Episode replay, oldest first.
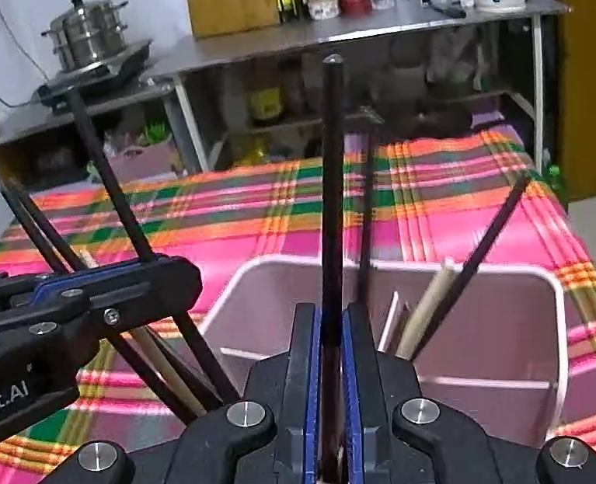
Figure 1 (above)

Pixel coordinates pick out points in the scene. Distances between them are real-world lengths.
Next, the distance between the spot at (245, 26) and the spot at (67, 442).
1.43 meters
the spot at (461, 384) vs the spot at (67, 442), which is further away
My answer is the spot at (67, 442).
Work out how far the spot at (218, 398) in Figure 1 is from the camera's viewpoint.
0.19 meters from the camera.
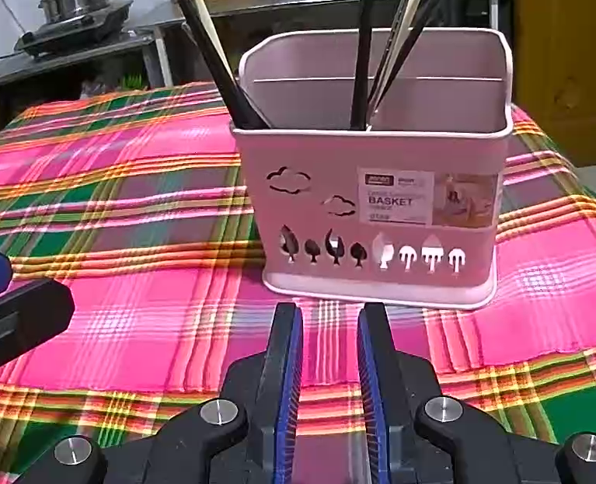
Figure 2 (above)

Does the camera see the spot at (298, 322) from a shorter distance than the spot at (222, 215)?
Yes
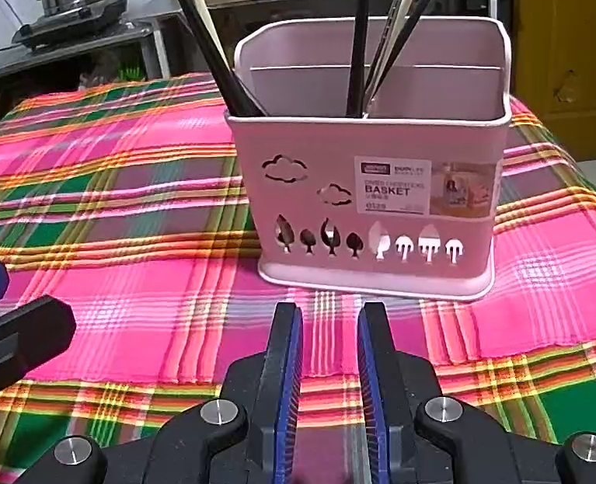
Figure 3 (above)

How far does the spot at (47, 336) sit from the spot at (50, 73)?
~1.58 meters
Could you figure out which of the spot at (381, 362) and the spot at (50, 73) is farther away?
That's the spot at (50, 73).
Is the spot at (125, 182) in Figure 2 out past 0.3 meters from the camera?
Yes
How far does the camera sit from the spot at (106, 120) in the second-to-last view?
The depth is 0.62 meters.
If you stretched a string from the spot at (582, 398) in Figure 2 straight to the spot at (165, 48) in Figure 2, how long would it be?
Straight line: 1.35 meters.
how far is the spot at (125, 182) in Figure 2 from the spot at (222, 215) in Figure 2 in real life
Approximately 0.13 meters.
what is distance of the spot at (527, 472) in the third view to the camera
The spot at (527, 472) in the third view sits about 0.07 meters away.
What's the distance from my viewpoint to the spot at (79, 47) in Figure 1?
Approximately 1.27 meters.
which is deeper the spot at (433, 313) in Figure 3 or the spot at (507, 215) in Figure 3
It's the spot at (507, 215) in Figure 3.
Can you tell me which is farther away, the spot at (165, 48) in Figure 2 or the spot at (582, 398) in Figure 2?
It's the spot at (165, 48) in Figure 2.
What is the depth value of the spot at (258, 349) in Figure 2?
It's roughly 0.26 meters from the lens.
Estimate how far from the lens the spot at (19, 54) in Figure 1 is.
Close to 1.47 meters.
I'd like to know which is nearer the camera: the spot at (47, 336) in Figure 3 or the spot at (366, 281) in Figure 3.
The spot at (47, 336) in Figure 3, I think.
